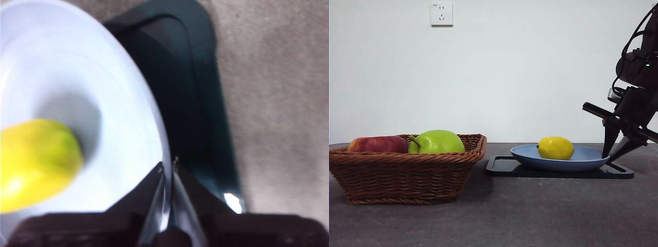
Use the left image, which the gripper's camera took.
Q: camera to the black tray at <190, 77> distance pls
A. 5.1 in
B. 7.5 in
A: A
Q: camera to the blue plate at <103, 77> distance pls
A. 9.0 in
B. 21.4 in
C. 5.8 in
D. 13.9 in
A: C
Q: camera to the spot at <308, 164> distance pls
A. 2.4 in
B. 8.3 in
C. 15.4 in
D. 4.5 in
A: D
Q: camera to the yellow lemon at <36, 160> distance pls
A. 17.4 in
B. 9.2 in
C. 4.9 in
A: C
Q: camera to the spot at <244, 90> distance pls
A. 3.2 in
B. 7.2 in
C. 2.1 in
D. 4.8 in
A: D
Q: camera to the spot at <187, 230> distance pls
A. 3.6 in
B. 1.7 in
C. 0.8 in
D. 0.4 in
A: A
